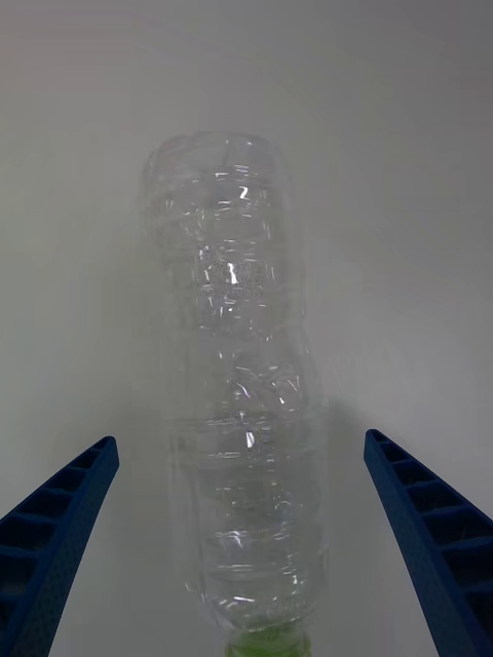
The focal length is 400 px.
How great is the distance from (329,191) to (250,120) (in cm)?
5.5

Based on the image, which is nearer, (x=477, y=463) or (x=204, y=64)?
(x=477, y=463)

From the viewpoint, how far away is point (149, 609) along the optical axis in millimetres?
185

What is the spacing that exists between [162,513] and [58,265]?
0.137 m

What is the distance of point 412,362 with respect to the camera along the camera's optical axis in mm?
173

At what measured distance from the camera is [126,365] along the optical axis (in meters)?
0.199

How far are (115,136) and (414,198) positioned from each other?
6.12 inches

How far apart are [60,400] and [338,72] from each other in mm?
212

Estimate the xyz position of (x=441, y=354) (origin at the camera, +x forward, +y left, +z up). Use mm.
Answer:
(171, -83, -10)

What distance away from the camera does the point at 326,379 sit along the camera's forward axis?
7.05 inches

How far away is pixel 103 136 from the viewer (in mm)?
215

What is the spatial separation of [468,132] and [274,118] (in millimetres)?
87

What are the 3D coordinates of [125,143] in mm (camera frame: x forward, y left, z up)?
(212, 63, 99)

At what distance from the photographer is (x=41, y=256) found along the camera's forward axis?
0.216 meters

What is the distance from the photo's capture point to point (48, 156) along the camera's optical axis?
0.724 feet

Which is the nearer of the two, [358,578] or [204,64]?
[358,578]

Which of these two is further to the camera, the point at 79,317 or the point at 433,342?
the point at 79,317

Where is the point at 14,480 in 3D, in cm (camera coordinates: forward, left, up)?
(20.6, 11.9, -7.7)

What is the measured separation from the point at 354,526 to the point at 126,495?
0.106 m

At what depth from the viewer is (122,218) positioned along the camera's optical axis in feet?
0.683

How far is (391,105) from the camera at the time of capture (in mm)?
184
